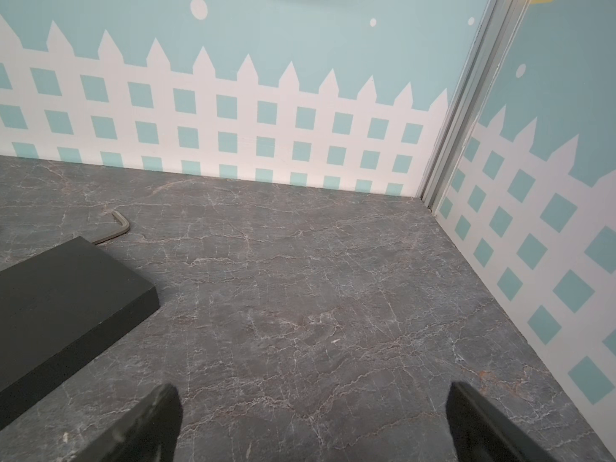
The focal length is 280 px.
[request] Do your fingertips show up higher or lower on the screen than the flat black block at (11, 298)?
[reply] Lower.
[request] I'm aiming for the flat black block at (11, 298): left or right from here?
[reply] Left.
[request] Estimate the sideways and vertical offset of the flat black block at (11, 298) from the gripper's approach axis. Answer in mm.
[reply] 211 mm to the left, 35 mm down.
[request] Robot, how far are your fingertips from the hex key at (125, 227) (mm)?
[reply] 303 mm.
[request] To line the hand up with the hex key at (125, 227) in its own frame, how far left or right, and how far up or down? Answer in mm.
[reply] 201 mm to the left, 38 mm down.
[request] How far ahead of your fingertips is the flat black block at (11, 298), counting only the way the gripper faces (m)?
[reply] 0.102 m.
